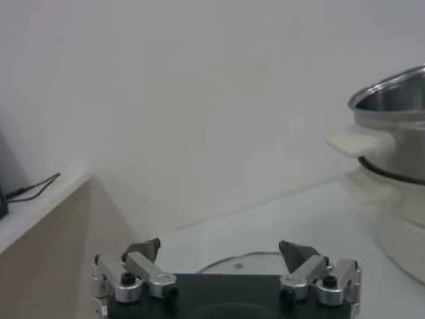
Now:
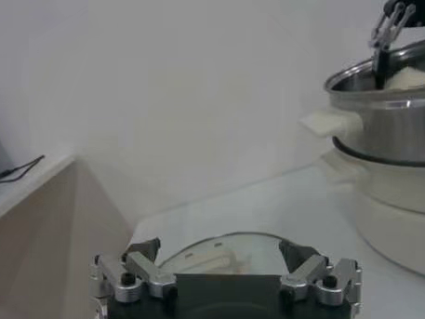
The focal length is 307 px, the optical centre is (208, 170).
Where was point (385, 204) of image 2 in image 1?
[418, 225]
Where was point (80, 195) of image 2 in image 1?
[94, 213]
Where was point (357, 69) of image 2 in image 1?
[381, 86]
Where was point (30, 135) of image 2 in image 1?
[45, 153]
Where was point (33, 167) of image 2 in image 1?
[49, 186]
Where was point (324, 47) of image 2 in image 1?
[340, 65]
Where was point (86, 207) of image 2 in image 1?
[99, 225]
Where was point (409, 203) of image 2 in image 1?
out of view
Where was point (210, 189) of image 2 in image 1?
[225, 206]
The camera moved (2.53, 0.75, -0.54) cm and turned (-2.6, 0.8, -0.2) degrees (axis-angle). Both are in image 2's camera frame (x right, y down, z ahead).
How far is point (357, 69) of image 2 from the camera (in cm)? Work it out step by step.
Same point in image 1: (381, 86)
Lens distortion: small
Corrected for the turn = (381, 86) rotated by (2.6, -0.8, 0.2) degrees = (378, 72)
Parallax in x = 378 - 357 = 21 px
Pixels from centre = 378 - 208 = 170 px
Depth = (focal length * move right - pixels from centre * move ahead) / parallax = (307 * 2.53 - 170 * (-0.54)) / 21 = (776.71 - (-91.8)) / 21 = 868.51 / 21 = 41.4 cm
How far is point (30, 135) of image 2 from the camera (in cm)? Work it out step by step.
Same point in image 1: (45, 153)
Lens distortion: small
Corrected for the turn = (45, 153) rotated by (2.6, -0.8, 0.2) degrees = (39, 138)
Parallax in x = 39 - 30 = 9 px, too small to triangulate
Depth ~ 70.1 cm
